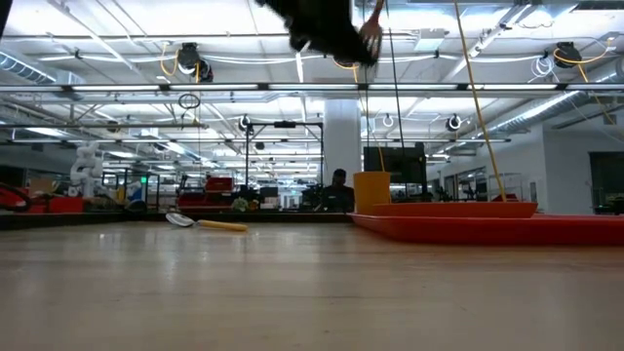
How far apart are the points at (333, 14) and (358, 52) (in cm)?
5.1
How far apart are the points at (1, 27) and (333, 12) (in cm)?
41.2
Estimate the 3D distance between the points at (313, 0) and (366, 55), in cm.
11.2
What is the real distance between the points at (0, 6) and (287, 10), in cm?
36.1
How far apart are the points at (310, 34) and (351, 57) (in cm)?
5.5
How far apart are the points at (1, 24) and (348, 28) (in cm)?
42.5
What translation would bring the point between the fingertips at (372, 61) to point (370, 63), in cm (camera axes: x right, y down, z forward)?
-0.3, 0.4, -0.4
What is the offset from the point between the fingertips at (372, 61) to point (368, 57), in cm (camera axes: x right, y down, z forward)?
-0.7, -0.2, -0.8
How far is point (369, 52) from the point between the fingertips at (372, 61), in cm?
1.4
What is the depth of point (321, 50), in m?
0.365
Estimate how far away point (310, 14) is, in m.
0.271
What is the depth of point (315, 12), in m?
0.264
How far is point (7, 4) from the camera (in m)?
0.392
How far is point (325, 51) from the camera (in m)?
0.364
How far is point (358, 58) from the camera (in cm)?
35.1
